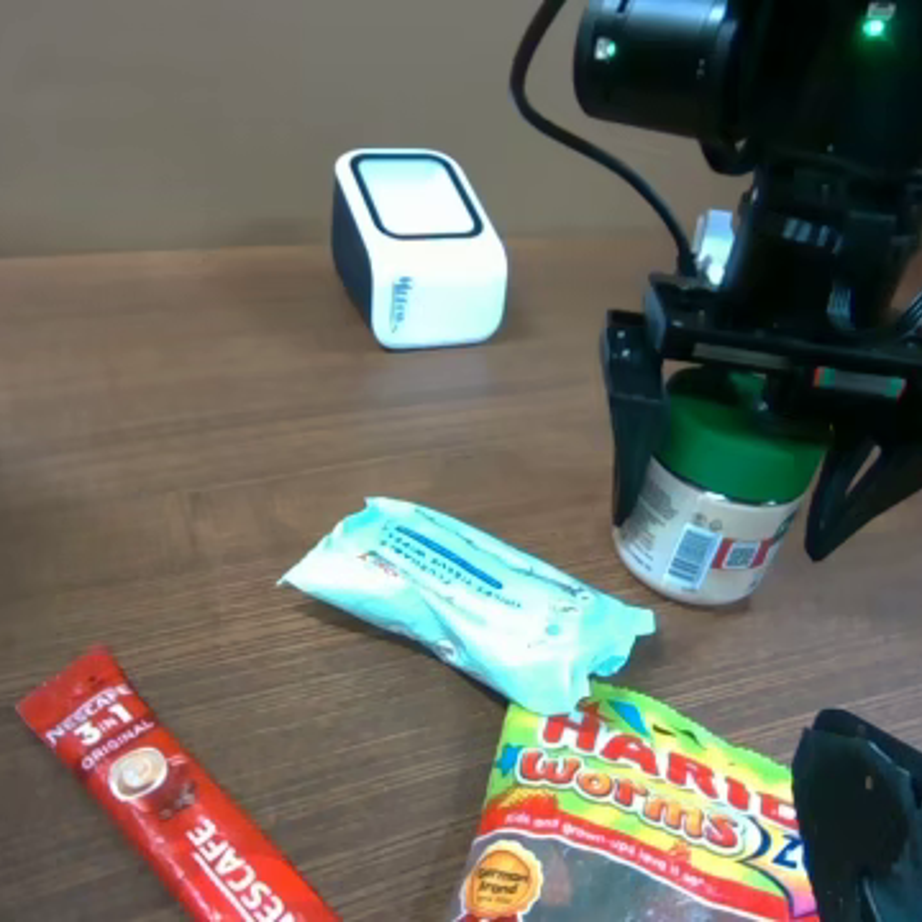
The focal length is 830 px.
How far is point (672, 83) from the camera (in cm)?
27.3
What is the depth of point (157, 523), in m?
0.37
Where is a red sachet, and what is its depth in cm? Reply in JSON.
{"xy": [211, 854], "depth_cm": 24.0}
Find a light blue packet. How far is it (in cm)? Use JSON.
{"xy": [421, 574], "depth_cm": 32.2}
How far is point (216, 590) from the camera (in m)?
0.34
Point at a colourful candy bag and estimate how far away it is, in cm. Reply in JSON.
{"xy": [636, 831], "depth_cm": 24.0}
